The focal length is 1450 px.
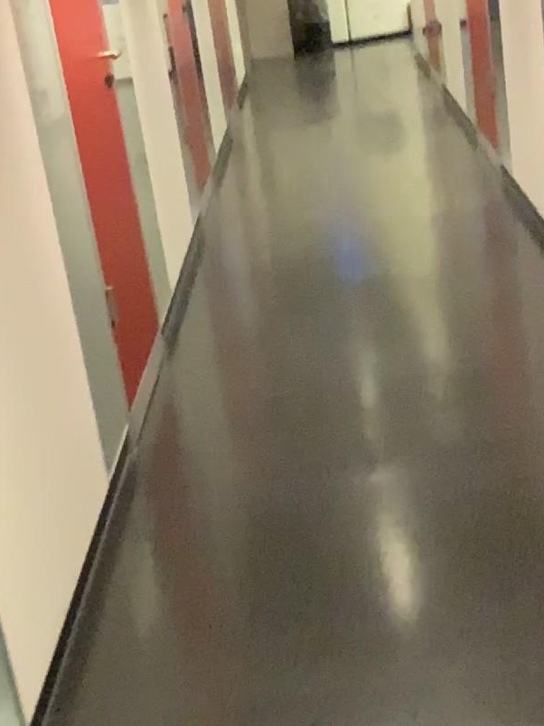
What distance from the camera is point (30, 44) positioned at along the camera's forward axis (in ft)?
12.1

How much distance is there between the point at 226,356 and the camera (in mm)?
5006

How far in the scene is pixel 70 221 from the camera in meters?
3.77

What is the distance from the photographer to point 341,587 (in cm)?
322

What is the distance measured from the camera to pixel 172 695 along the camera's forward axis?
2.85 m

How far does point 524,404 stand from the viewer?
165 inches

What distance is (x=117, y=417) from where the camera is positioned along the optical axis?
4.36 meters
